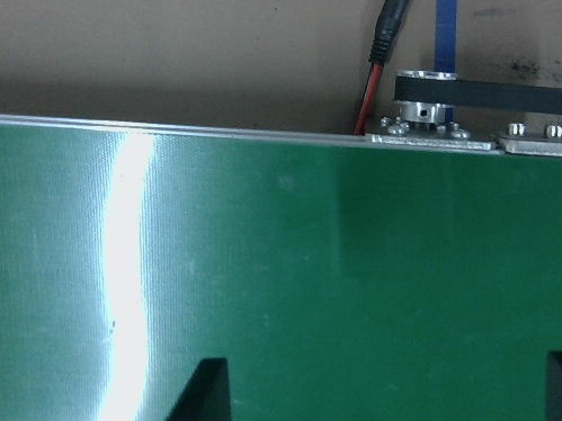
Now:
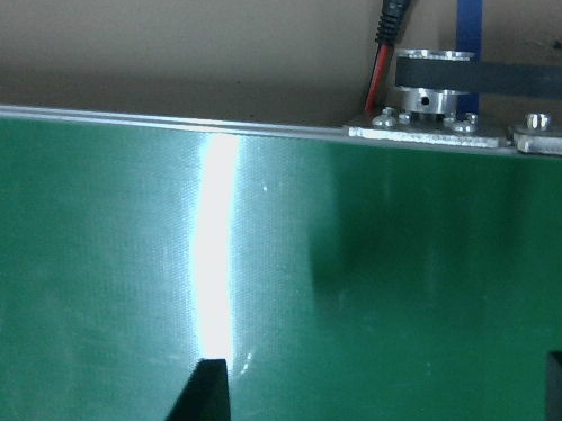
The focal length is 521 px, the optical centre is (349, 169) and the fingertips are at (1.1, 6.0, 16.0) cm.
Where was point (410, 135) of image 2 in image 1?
[422, 140]
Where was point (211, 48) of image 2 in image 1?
[219, 64]
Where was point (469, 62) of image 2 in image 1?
[455, 81]
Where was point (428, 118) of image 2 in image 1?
[422, 127]
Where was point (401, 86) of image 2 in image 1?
[400, 100]
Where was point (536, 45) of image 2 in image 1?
[499, 66]
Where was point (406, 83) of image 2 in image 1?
[406, 98]
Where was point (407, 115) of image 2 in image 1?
[406, 124]
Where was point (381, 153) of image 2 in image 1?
[399, 156]
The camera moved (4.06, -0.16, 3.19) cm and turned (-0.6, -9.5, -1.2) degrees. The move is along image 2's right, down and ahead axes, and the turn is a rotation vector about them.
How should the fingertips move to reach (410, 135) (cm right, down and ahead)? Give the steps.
Match in image 1: (422, 140)
Lens distortion: small
Corrected for the turn = (422, 140) rotated by (0.6, 9.5, 1.2) degrees = (514, 136)
Disparity in x = 514 − 410 = 104 px
Pixels from centre = 514 − 349 = 165 px
Depth = (focal length × move right − pixels from centre × move ahead) / disparity = (521 × 4.06 − 165 × 3.19) / 104 = (2115.26 − 526.35) / 104 = 1588.91 / 104 = 15.3 cm
Right of the camera = (x − centre x) × depth / focal length = (410 − 349) × 15.3 / 521 = 1.8 cm
Down from the camera = (y − centre y) × depth / focal length = (135 − 169) × 15.3 / 521 = -1.0 cm
Offset = (right, down, depth) − fingertips = (1.8, -1.0, 15.3) − (1.1, 6.0, 16.0) = (0.7, -7.0, -0.7) cm
Is that point where the fingertips would close? no
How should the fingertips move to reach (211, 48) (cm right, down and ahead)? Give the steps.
Match in image 1: (219, 64)
Lens distortion: small
Corrected for the turn = (219, 64) rotated by (0.6, 9.5, 1.2) degrees = (310, 59)
Disparity in x = 310 − 211 = 99 px
Pixels from centre = 310 − 349 = -39 px
Depth = (focal length × move right − pixels from centre × move ahead) / disparity = (521 × 4.06 − (-39) × 3.19) / 99 = (2115.26 − (-124.41)) / 99 = 2239.67 / 99 = 22.6 cm
Right of the camera = (x − centre x) × depth / focal length = (211 − 349) × 22.6 / 521 = -6.0 cm
Down from the camera = (y − centre y) × depth / focal length = (48 − 169) × 22.6 / 521 = -5.2 cm
Offset = (right, down, depth) − fingertips = (-6.0, -5.2, 22.6) − (1.1, 6.0, 16.0) = (-7.1, -11.2, 6.6) cm
Is that point where the fingertips would close? no
